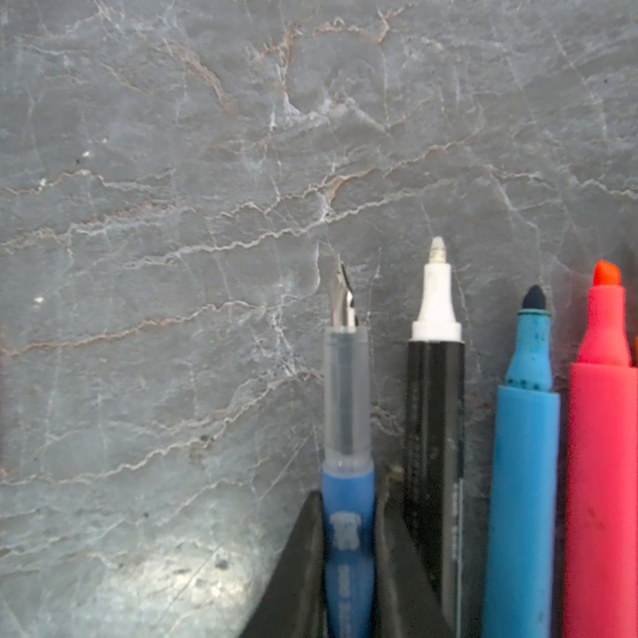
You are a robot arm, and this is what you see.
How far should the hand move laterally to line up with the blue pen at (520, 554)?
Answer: right 41 mm
